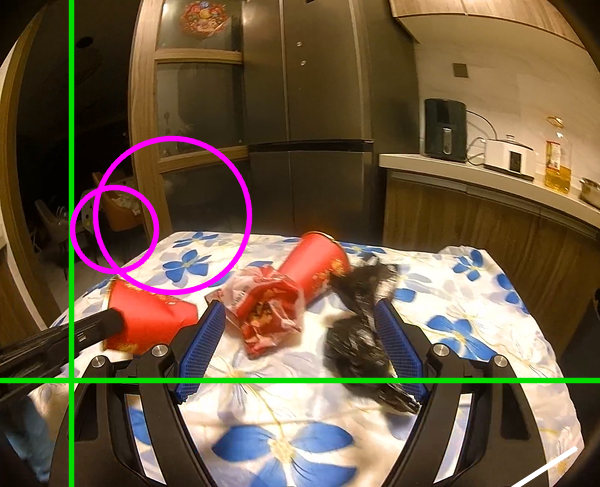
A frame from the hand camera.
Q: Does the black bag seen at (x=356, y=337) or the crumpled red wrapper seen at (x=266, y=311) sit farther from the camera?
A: The crumpled red wrapper sits farther back.
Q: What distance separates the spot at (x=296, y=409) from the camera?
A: It's about 15.2 centimeters away.
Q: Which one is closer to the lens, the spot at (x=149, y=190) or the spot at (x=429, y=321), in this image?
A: Looks like the spot at (x=429, y=321).
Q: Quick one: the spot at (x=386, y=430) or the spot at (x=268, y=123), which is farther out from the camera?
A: The spot at (x=268, y=123) is further.
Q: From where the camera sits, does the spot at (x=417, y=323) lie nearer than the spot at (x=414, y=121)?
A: yes
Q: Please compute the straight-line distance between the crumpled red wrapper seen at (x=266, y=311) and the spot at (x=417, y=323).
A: Somewhere around 16.8 centimeters.
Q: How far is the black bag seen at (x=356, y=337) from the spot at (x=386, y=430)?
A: Roughly 8.5 centimeters in a straight line.
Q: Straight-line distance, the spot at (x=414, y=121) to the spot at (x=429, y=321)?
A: It's about 114.0 centimeters.
